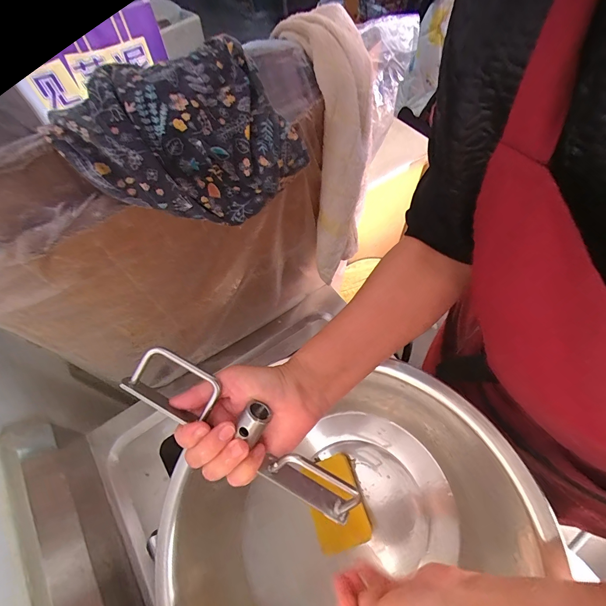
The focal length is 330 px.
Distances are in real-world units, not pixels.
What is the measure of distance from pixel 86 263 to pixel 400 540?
619 millimetres

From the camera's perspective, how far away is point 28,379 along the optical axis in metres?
0.520

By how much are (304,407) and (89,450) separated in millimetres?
398

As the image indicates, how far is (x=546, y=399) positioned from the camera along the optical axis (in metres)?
0.243

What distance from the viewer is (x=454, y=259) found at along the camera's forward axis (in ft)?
1.075

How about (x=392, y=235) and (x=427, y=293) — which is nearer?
(x=427, y=293)

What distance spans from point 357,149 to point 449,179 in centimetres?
13.4

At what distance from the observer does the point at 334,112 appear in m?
0.324

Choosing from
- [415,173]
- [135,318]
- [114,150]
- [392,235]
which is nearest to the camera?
[114,150]

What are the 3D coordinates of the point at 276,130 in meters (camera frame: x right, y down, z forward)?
(-0.022, -0.148, 0.283)

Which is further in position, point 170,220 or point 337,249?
point 337,249

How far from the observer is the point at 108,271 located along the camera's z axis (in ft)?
0.944

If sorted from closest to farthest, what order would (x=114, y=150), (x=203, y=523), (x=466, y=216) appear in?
1. (x=114, y=150)
2. (x=466, y=216)
3. (x=203, y=523)

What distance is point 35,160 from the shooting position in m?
0.226

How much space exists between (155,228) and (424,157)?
2.925 ft

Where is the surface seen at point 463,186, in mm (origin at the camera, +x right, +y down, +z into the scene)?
(119, -86, 244)

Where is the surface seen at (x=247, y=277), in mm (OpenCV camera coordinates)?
(-70, -32, 415)

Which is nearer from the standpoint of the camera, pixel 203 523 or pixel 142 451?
pixel 203 523

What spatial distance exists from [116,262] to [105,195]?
62 mm

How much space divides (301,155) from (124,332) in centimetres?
27.0

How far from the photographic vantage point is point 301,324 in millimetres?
592

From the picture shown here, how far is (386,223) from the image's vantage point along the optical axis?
1113 millimetres

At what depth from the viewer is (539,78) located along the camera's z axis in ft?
0.544
